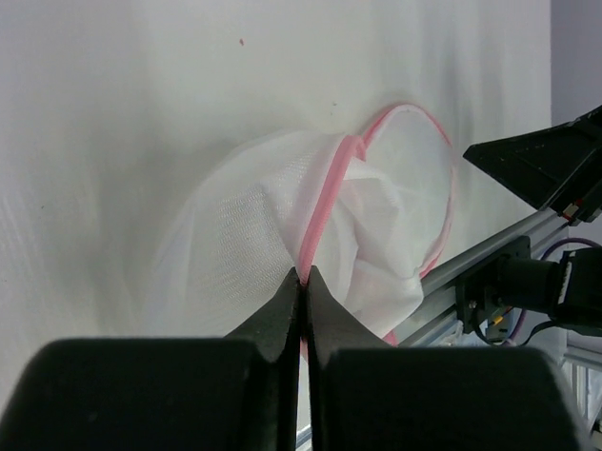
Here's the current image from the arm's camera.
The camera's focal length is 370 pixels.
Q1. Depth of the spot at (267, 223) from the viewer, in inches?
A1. It's about 6.9 in away.

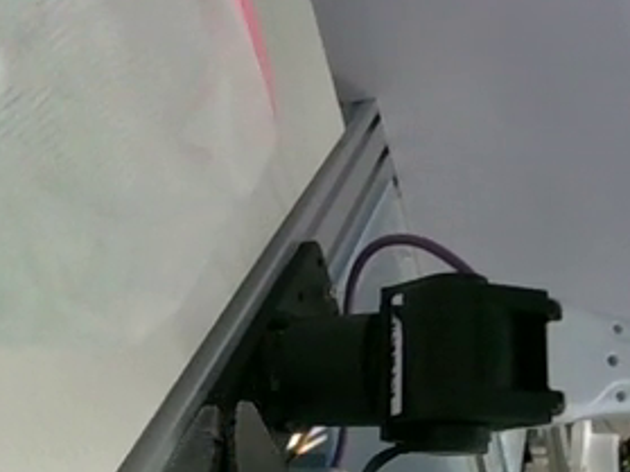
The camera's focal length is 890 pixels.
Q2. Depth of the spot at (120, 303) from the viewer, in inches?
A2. It's about 11.1 in away.

